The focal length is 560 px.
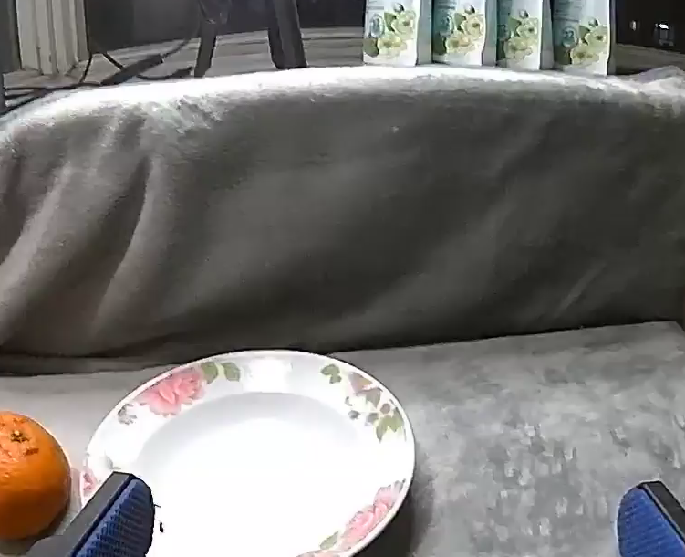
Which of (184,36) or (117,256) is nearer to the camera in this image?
(117,256)

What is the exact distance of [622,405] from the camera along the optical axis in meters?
0.328

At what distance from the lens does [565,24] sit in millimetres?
490

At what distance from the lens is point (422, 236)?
1.246 feet

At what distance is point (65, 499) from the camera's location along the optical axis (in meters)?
0.266

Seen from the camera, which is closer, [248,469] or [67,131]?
[248,469]

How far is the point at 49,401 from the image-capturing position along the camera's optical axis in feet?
1.194

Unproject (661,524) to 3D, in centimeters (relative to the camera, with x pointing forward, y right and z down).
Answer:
(8.6, 6.0, 4.6)

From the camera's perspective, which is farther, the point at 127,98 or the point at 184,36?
the point at 184,36

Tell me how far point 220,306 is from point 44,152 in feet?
0.549

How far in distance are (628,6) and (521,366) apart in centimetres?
105.0

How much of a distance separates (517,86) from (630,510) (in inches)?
12.04

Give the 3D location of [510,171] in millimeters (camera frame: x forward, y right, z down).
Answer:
(361, 111, -73)

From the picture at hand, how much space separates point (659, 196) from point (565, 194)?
80 millimetres

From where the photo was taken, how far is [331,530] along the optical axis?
0.812 feet

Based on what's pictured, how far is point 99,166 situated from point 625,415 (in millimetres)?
378

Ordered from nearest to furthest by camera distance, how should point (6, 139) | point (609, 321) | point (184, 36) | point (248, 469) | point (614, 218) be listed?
1. point (248, 469)
2. point (6, 139)
3. point (614, 218)
4. point (609, 321)
5. point (184, 36)

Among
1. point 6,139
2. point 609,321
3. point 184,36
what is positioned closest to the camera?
point 6,139

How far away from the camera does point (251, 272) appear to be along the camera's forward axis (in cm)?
37.5

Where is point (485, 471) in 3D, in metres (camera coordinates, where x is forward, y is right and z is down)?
(0.292, 0.079, 0.107)

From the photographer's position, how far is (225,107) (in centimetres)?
33.8

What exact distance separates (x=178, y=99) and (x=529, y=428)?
0.302 m

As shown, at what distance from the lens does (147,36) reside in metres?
1.072
